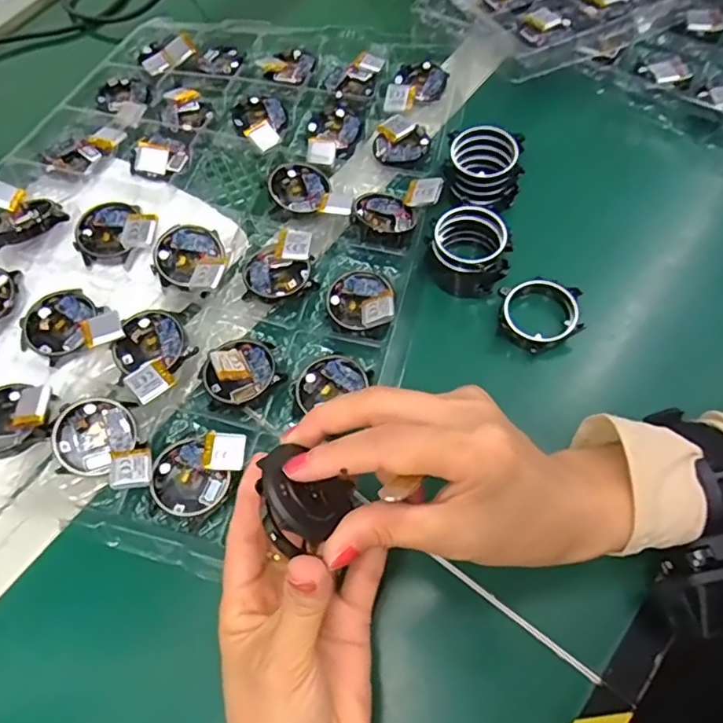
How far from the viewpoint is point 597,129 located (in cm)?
47.5

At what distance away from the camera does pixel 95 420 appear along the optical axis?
33.9 centimetres

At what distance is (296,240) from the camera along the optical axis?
0.384 meters

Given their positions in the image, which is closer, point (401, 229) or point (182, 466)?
point (182, 466)

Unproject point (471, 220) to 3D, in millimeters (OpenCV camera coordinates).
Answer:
(72, -92, 378)

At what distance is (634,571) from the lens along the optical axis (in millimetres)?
307

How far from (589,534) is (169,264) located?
0.297m

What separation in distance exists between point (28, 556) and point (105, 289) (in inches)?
6.67

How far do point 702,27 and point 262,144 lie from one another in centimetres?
36.4

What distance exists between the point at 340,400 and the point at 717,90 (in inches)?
15.44

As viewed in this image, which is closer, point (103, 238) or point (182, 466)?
point (182, 466)

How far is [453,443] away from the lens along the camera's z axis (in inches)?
8.42

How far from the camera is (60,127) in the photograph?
44.8 cm

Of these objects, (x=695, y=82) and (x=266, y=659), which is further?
(x=695, y=82)

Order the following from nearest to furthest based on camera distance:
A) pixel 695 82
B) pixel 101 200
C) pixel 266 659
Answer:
1. pixel 266 659
2. pixel 101 200
3. pixel 695 82

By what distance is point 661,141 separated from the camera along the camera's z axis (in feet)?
1.456

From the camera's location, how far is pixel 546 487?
23.4 centimetres

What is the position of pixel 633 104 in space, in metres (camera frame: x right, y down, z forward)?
(0.205, -0.193, 0.435)

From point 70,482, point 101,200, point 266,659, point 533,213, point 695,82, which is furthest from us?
point 533,213

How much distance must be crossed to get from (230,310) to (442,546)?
0.719 feet

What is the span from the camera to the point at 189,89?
48.4 centimetres

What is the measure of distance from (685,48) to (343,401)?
0.434 metres

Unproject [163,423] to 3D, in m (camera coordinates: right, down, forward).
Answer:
(-0.119, 0.037, 0.345)
